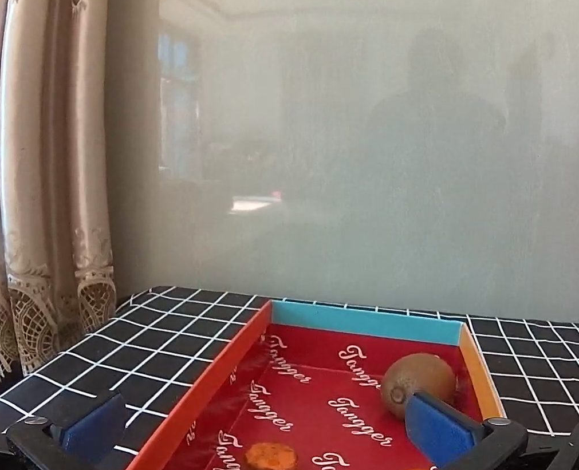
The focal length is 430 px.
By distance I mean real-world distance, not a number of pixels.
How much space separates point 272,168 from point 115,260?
0.291m

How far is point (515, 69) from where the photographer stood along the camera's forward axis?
47.2 cm

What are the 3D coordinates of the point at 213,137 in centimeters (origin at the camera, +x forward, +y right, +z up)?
(57.6, -10.3, 13.6)

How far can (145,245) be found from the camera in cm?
62.3

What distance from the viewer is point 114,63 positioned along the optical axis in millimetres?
590

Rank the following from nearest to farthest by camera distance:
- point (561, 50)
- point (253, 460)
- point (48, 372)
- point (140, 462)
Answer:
point (140, 462) → point (253, 460) → point (48, 372) → point (561, 50)

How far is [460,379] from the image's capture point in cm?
29.2

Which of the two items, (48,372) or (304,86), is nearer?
(48,372)

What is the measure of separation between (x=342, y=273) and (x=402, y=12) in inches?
14.18

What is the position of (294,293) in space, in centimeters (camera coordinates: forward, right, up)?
(58.1, 0.6, -8.0)

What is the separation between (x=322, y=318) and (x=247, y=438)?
12.4cm

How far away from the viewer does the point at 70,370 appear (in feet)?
1.044

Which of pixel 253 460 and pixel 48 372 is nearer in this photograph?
pixel 253 460

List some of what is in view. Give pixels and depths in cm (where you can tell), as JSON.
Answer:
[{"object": "box", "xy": [189, 395], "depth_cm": 20.3}, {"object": "kiwi", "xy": [417, 384]}]

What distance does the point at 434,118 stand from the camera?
1.666ft

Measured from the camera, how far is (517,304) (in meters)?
0.511

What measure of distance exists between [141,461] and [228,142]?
47.6 centimetres

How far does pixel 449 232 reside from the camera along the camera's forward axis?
52.3 centimetres
